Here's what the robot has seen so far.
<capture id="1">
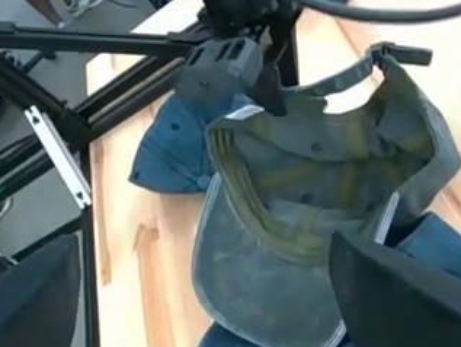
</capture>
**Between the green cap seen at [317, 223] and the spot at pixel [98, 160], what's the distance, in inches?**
14.5 inches.

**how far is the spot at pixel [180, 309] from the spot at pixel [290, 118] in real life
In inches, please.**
8.5 inches.

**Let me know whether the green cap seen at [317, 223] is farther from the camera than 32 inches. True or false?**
False.

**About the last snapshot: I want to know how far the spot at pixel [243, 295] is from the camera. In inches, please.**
16.0 inches.

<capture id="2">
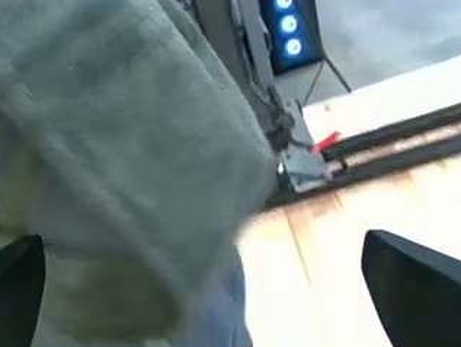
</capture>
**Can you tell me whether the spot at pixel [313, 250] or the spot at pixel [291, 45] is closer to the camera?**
The spot at pixel [313, 250].

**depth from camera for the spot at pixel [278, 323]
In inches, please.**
21.0 inches.

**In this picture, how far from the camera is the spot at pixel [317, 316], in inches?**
20.8 inches.

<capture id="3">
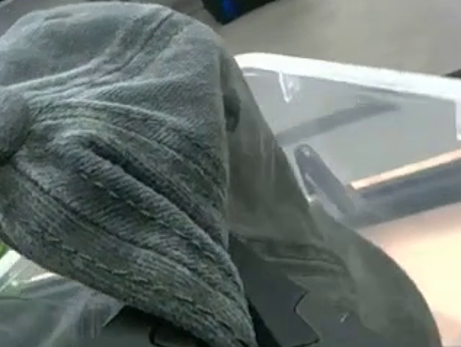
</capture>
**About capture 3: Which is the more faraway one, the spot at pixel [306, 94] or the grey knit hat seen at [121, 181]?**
The spot at pixel [306, 94].

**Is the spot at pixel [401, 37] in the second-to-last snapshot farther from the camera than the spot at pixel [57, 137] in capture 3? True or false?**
True.

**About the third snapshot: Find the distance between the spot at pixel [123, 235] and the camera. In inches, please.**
2.7 inches.

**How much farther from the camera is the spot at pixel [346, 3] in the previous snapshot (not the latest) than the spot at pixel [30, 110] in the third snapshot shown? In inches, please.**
104.2 inches.

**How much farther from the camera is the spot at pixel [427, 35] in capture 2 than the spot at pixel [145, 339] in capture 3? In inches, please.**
88.9 inches.

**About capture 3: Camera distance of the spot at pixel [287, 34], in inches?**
88.7 inches.

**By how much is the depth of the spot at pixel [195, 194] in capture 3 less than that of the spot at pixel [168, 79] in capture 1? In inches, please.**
22.3 inches.

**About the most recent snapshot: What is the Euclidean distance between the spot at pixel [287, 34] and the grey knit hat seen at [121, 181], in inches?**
90.1 inches.

